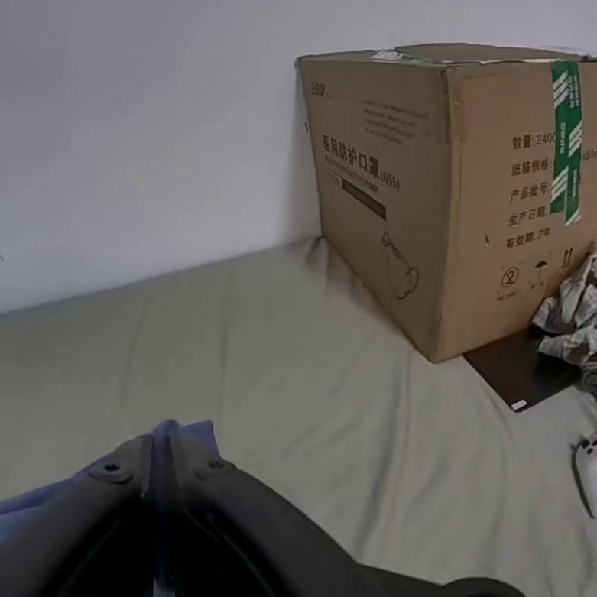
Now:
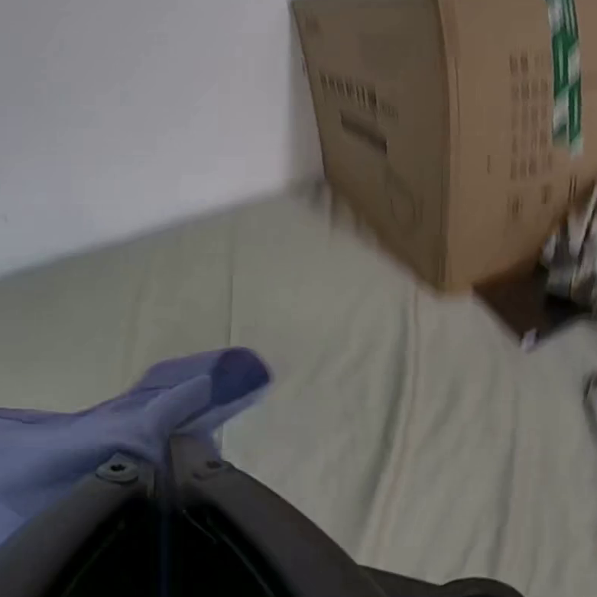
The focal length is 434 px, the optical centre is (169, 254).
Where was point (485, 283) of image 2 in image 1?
[477, 352]
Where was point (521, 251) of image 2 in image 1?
[514, 322]
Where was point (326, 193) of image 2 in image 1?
[322, 253]
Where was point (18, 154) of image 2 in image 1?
[19, 195]
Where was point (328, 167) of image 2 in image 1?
[326, 229]
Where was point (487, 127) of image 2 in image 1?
[486, 200]
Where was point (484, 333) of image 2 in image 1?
[474, 401]
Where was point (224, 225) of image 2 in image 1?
[220, 279]
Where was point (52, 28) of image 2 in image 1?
[61, 72]
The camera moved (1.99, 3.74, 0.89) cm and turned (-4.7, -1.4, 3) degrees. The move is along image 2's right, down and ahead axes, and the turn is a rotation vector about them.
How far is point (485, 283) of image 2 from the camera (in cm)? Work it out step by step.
In image 1: (477, 352)
Lens distortion: too large to triangulate
Depth ≈ 63.0 cm
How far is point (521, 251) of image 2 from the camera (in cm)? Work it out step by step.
In image 1: (514, 322)
Lens distortion: too large to triangulate
Depth ≈ 62.9 cm
